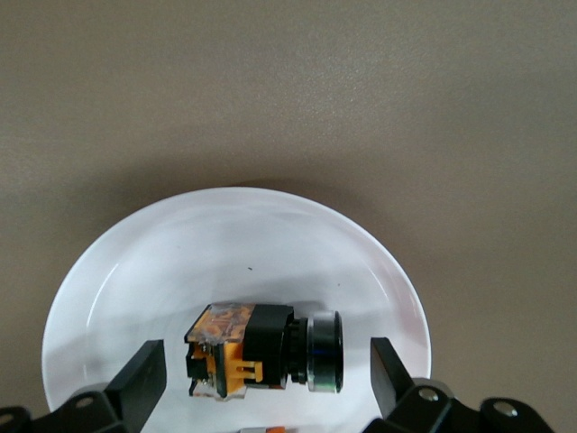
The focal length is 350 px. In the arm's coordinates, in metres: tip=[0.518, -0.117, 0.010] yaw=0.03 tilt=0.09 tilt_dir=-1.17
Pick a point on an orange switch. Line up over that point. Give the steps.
Orange switch: at (266, 349)
Where the gripper would land: (267, 345)
Offset right in the image: about 0.000 m
Offset up in the image: about 0.008 m
Image right, in the arm's axes = (cos(yaw), sin(yaw)) = (cos(0.03), sin(0.03)) = (1.000, 0.030)
Image up, in the arm's axes = (-sin(yaw), cos(yaw)) = (-0.030, 1.000)
Move = offset right * image right + offset up * image up = 0.000 * (1.000, 0.030) + 0.008 * (-0.030, 1.000) = (0.000, 0.008) m
Target = tip + move = (0.518, -0.117) + (0.000, 0.008) = (0.518, -0.109) m
Length of the move = sqrt(0.000^2 + 0.008^2) = 0.008 m
Already lined up (within 0.02 m)? 0.008 < 0.02, so yes
